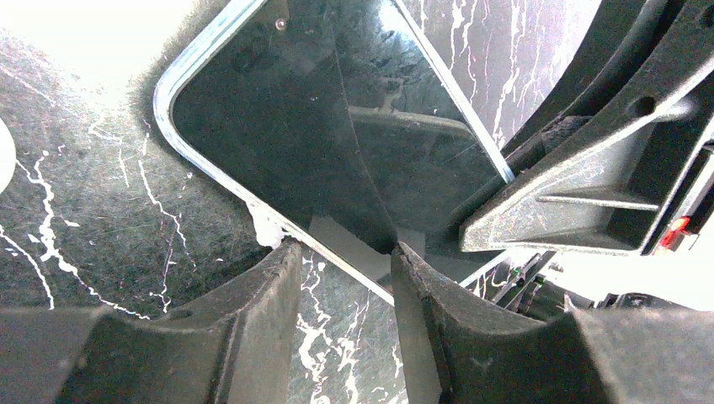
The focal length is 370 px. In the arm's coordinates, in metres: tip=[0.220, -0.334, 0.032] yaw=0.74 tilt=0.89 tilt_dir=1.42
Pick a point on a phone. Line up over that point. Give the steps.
Phone: pixel (306, 108)
Going straight down, the gripper lands at: (344, 248)
Error right in the image ≈ -0.022 m
Error up in the image ≈ 0.058 m
Image right, in the arm's axes = (cos(yaw), sin(yaw)) = (cos(0.74), sin(0.74)) = (0.738, 0.674)
Image up, in the arm's axes = (-sin(yaw), cos(yaw)) = (-0.674, 0.738)
Move = error right × image right + error up × image up = -0.022 × (0.738, 0.674) + 0.058 × (-0.674, 0.738) = (-0.055, 0.028) m
New position = tip + move = (0.220, -0.334) + (-0.055, 0.028) = (0.165, -0.306) m
Distance to move = √((-0.055)² + 0.028²) = 0.062 m
Lined up before moving (within 0.02 m)? 0.062 ≥ 0.02, so no
